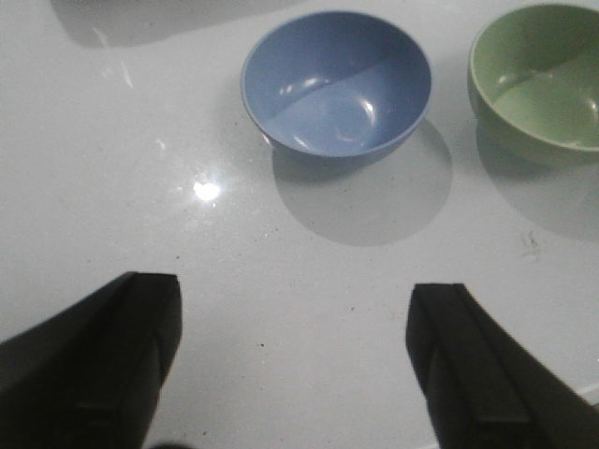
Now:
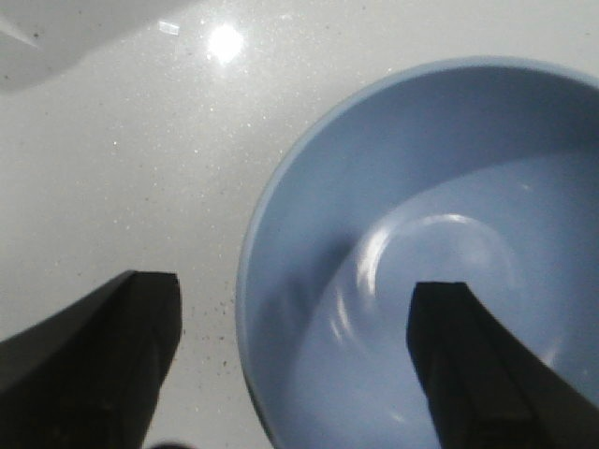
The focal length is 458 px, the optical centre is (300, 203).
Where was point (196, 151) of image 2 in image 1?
[220, 69]
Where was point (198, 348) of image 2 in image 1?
[208, 148]
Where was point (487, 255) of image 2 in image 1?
[352, 114]
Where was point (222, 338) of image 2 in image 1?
[221, 144]
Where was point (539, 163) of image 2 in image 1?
[370, 65]
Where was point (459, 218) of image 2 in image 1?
[341, 100]
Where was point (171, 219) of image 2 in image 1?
[203, 95]
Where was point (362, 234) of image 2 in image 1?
[296, 102]
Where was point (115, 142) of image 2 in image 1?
[179, 64]
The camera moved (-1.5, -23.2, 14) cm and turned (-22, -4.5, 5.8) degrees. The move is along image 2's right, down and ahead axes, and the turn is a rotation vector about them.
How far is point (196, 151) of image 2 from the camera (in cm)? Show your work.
In image 1: (220, 69)
Lens distortion: small
Without the rotation = (220, 69) rotated by (22, 4.5, -5.8) degrees = (218, -145)
Disparity in y = -145 - 151 = -296 px
Pixels from centre = -145 - 203 = -348 px
Depth = (focal length * move down - pixels from centre * move ahead) / disparity = (458 * (-23.2) - (-348) * 14) / (-296) = (-10625.6 - (-4872)) / (-296) = -5753.6 / (-296) = 19.4 cm
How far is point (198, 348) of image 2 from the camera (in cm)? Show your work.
In image 1: (208, 148)
Lens distortion: small
Without the rotation = (208, 148) rotated by (22, 4.5, -5.8) degrees = (221, -37)
Disparity in y = -37 - 348 = -385 px
Pixels from centre = -37 - 203 = -240 px
Depth = (focal length * move down - pixels from centre * move ahead) / disparity = (458 * (-23.2) - (-240) * 14) / (-385) = (-10625.6 - (-3360)) / (-385) = -7265.6 / (-385) = 18.9 cm
